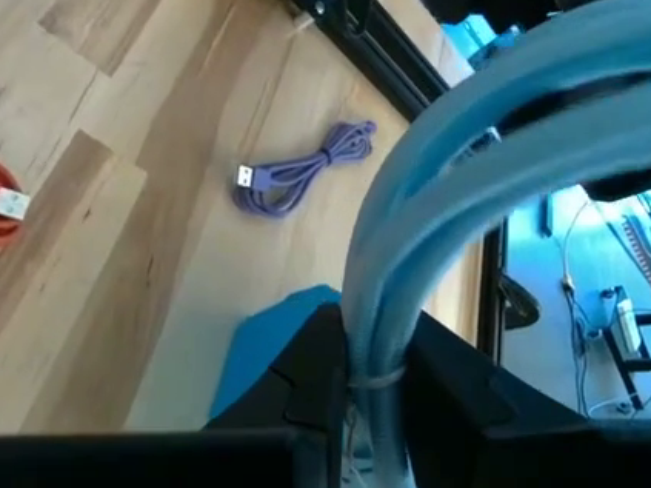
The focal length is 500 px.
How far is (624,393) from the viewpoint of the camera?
3.08m

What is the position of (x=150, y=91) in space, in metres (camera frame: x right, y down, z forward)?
(-0.105, -0.091, 0.298)

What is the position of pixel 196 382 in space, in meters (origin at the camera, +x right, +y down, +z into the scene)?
(-0.072, 0.077, 0.280)

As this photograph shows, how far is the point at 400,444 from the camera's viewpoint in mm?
91

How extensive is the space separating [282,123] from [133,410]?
22.1 centimetres

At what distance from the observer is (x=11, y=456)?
1.39 inches

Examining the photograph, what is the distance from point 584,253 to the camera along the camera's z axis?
10.451 ft

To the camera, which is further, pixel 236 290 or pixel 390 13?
pixel 390 13

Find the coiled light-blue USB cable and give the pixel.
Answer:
[471,160]

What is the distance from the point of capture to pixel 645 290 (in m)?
3.76

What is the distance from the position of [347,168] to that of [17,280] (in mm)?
258

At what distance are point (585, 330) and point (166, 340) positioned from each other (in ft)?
10.39

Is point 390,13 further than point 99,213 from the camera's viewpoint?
Yes

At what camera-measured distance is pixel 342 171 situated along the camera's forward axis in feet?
1.35

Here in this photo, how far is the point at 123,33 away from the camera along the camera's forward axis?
0.29m

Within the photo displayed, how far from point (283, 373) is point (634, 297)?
4153mm

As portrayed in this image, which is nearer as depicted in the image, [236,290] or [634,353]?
[236,290]

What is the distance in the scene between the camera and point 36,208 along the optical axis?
240 millimetres
